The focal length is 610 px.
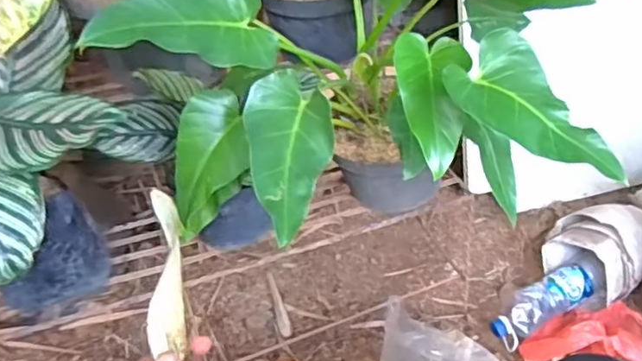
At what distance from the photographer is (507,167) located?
0.802 metres

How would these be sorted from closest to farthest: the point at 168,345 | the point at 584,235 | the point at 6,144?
1. the point at 168,345
2. the point at 6,144
3. the point at 584,235

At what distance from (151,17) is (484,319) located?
2.823 ft

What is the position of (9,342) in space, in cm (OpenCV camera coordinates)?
(-62.2, 33.4, 137.6)

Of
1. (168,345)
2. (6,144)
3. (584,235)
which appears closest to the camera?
(168,345)

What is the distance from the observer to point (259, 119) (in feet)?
2.274

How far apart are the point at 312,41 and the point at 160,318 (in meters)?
0.705

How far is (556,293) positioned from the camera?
1.146 m

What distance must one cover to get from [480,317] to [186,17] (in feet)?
2.747

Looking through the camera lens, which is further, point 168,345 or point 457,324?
point 457,324

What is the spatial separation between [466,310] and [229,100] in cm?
70.7

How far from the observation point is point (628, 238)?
1124 mm

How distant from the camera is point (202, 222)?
2.883 feet

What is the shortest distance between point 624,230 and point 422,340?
1.668 feet

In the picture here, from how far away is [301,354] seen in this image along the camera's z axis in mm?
1198

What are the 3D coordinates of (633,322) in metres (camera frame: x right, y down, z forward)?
(0.592, 0.270, 1.072)

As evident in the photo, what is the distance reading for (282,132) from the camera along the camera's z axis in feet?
2.318

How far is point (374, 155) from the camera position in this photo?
0.984 m

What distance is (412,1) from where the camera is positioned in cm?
88.3

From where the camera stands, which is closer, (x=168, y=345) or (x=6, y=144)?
(x=168, y=345)

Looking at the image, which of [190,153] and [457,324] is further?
[457,324]

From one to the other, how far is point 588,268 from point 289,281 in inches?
25.85

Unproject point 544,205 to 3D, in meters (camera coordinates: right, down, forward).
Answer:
(0.554, 0.061, 1.450)
